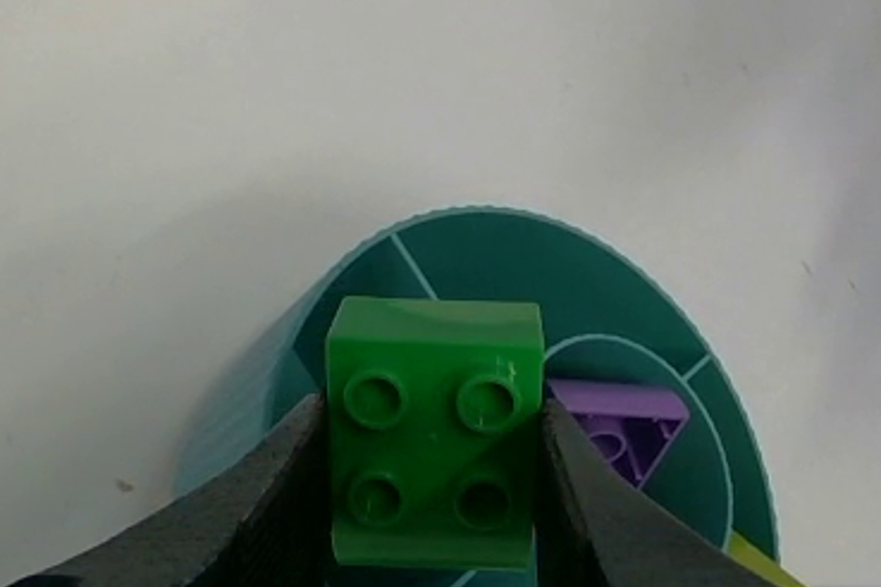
<question>If the camera photo were rotated 360 degrees, which side of the purple lego seen at (631,423) would the lime-green plastic brick seen at (435,382) appear on: right or left?
[A] left
[B] right</question>
<answer>A</answer>
<question>From the camera's view, a person staring at the purple lego seen at (631,423) hears 'look at the lime-green plastic brick seen at (435,382)'. Which way do they turn, left or right?
[A] left
[B] right</question>
<answer>A</answer>
